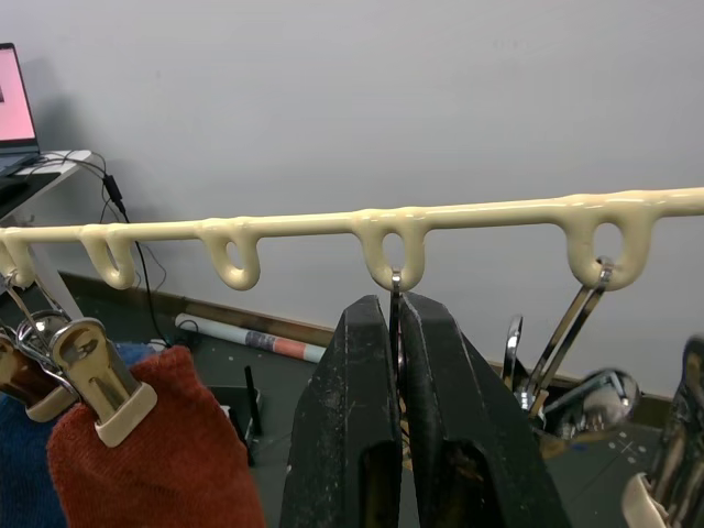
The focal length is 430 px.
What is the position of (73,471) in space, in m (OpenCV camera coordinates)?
(-0.087, 0.065, 0.132)

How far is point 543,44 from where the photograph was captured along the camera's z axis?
0.679 meters

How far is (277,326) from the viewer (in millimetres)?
1236

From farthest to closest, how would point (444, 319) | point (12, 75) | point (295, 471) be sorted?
point (12, 75) → point (444, 319) → point (295, 471)

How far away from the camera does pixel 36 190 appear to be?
0.851 meters

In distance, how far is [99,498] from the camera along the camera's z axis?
5.23 inches

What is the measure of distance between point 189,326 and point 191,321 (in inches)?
0.56

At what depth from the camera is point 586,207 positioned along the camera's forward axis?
0.311 ft

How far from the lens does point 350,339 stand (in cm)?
7.7

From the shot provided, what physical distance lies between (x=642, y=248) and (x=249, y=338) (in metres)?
1.204

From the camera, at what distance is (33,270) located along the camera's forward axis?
146 mm

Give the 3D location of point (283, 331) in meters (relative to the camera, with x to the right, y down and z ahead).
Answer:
(-0.199, 0.201, 1.239)

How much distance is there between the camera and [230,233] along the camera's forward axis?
115mm

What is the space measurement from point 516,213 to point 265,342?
1.170m

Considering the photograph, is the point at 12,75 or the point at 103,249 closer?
the point at 103,249

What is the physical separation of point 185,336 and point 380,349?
1310 millimetres

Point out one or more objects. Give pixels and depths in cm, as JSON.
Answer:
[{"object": "small metal clip", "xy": [395, 301], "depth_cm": 9.7}]

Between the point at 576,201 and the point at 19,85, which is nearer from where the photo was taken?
the point at 576,201
